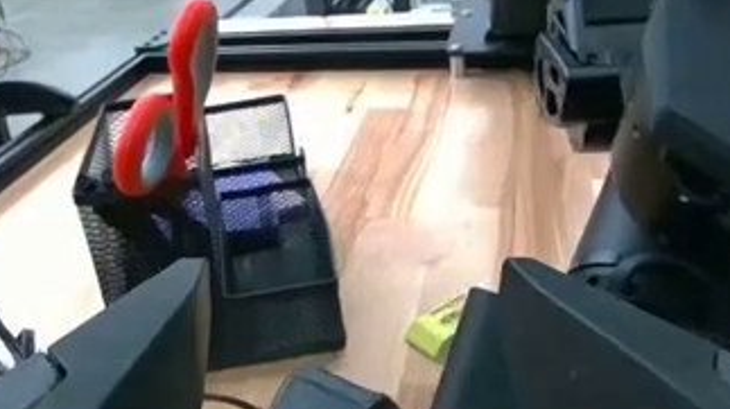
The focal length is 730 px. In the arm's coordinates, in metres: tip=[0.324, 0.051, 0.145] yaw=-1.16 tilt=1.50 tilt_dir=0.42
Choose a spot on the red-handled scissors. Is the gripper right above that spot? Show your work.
Red-handled scissors: at (163, 120)
Going straight down, the gripper lands: below the picture
Error right in the picture ≈ -0.063 m
Error up in the picture ≈ 0.163 m
Picture right, in the arm's axes = (cos(yaw), sin(yaw)) = (cos(-1.16), sin(-1.16)) = (0.399, -0.917)
Picture up, in the arm's axes = (-sin(yaw), cos(yaw)) = (0.917, 0.399)
Move = error right * picture right + error up * picture up = -0.063 * (0.399, -0.917) + 0.163 * (0.917, 0.399) = (0.124, 0.123) m
Target = tip + move = (0.324, 0.051) + (0.124, 0.123) = (0.448, 0.174) m
Length of the move = sqrt(0.124^2 + 0.123^2) = 0.175 m
Lined up (within 0.02 m)? 0.175 >= 0.02, so no
